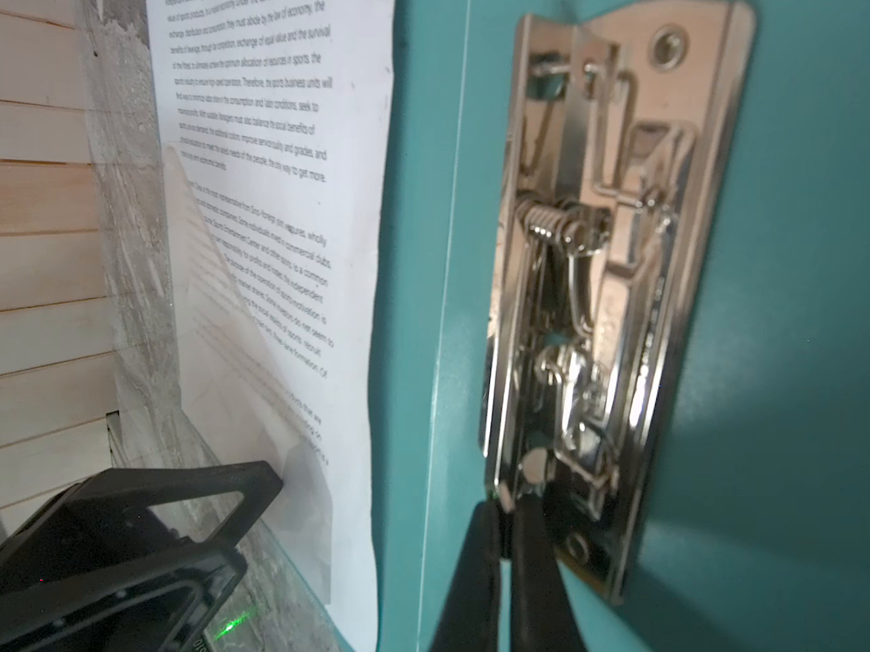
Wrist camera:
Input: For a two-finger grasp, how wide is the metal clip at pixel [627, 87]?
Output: 3.4 centimeters
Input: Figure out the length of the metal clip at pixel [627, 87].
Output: 8.5 centimeters
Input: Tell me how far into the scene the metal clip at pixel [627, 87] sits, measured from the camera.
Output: 6.8 centimeters
